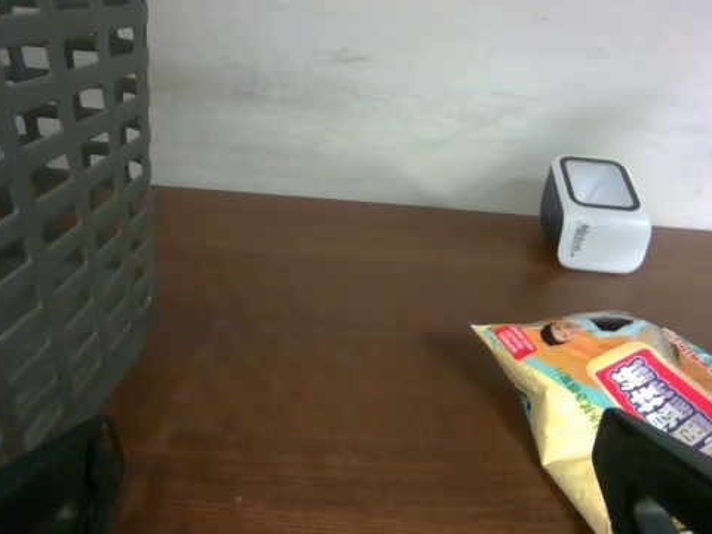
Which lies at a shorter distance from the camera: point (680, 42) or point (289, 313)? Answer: point (289, 313)
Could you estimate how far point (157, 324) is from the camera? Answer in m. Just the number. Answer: 0.389
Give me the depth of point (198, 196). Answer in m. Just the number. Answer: 0.607
